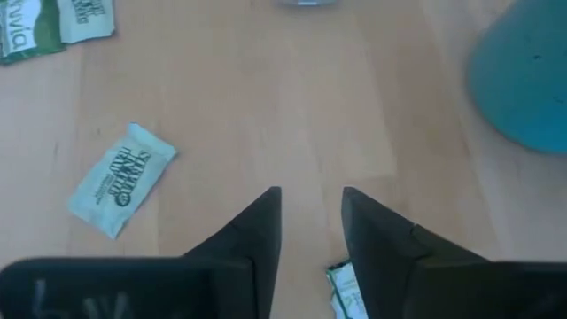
(1) How far is the green packet at pixel x=30, y=39 displaced sideways from the gripper fingers? [mm]
Solution: My estimate is 171mm to the left.
(2) In its own camera frame, must the tool tip rise or drop to point straight at the teal mug at pixel x=516, y=74?
Solution: Up, in its own frame.
(3) How far apart sideways are the gripper tips and the teal mug at pixel x=516, y=74, and in what direction? [mm]
Solution: 113mm to the right, more or less.
(4) From the tips of the fingers, how far forward along the approach axis is the teal mug at pixel x=516, y=74? [mm]
Solution: The teal mug at pixel x=516, y=74 is 61mm ahead.
(5) Tool tip moves 140mm along its heading. Still short of the green packet at pixel x=30, y=39 afterwards? Answer yes or no.
Solution: no
